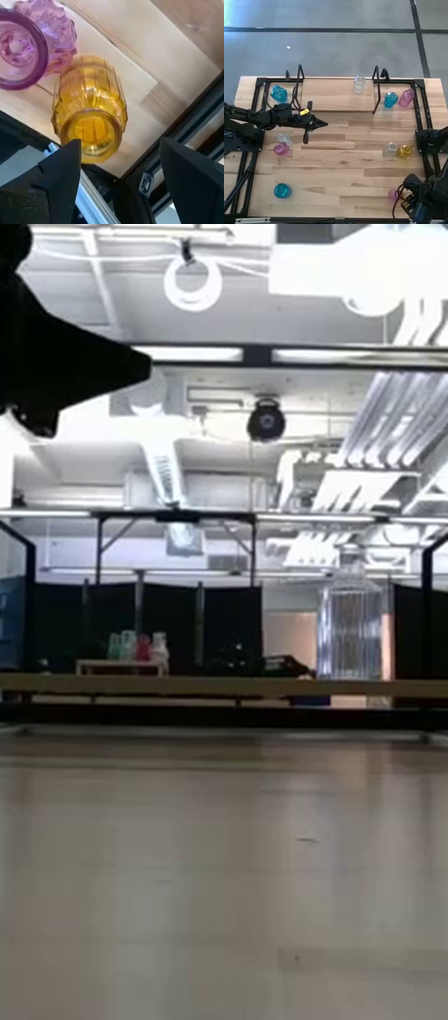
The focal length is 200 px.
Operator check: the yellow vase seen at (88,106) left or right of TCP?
left
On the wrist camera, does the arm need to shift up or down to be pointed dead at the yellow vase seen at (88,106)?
up
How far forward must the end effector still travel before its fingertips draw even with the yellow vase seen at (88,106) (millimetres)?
about 17 mm
